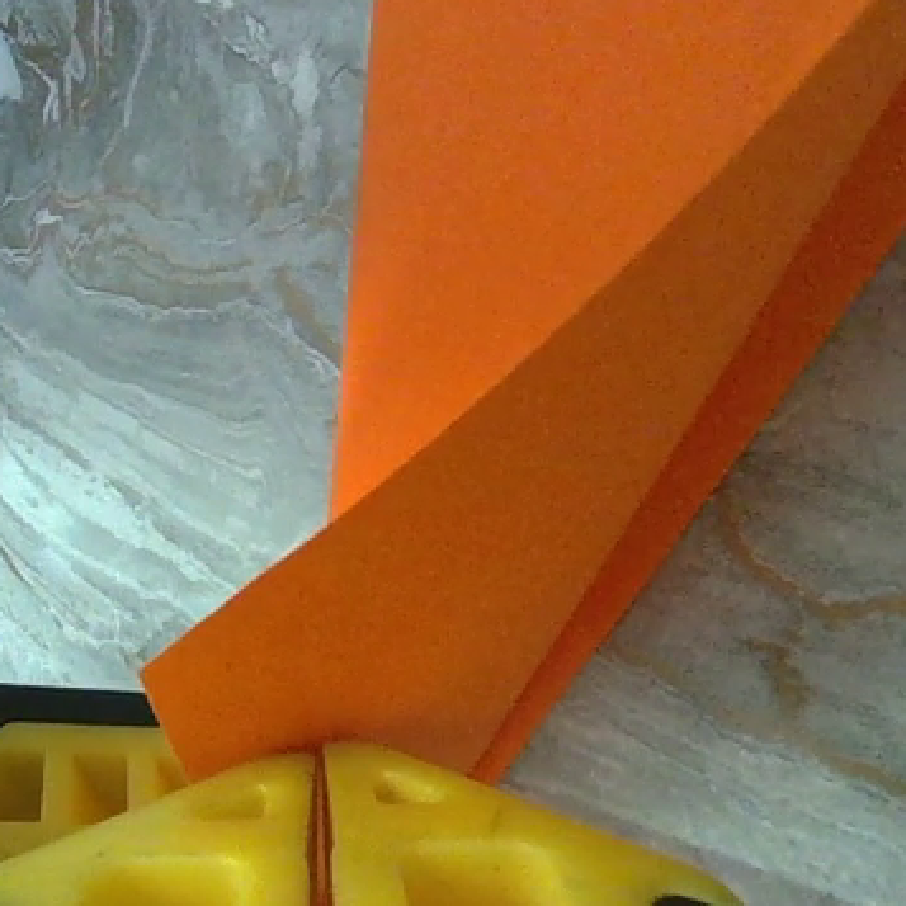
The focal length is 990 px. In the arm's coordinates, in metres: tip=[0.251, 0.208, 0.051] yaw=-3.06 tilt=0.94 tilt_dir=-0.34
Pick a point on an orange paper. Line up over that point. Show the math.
Orange paper: at (671, 102)
Where the gripper would land: (553, 700)
Error right in the image ≈ 0.018 m
Error up in the image ≈ 0.064 m
Image right, in the arm's axes = (cos(yaw), sin(yaw)) = (cos(-3.06), sin(-3.06)) = (-0.997, -0.082)
Image up, in the arm's axes = (-sin(yaw), cos(yaw)) = (0.082, -0.997)
Move = error right × image right + error up × image up = 0.018 × (-0.997, -0.082) + 0.064 × (0.082, -0.997) = (-0.013, -0.065) m
Target = tip + move = (0.251, 0.208) + (-0.013, -0.065) = (0.238, 0.143) m
Distance to move = √((-0.013)² + (-0.065)²) = 0.066 m
Lined up already (within 0.02 m)? 0.066 ≥ 0.02, so no
